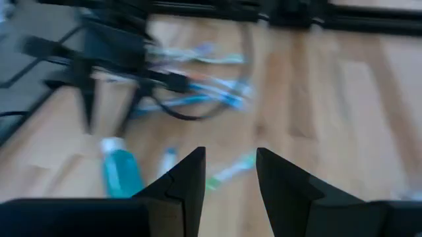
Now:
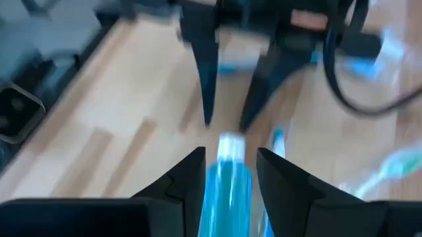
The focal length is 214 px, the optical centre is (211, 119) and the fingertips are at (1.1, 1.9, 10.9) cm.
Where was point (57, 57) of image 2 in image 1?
[3, 115]
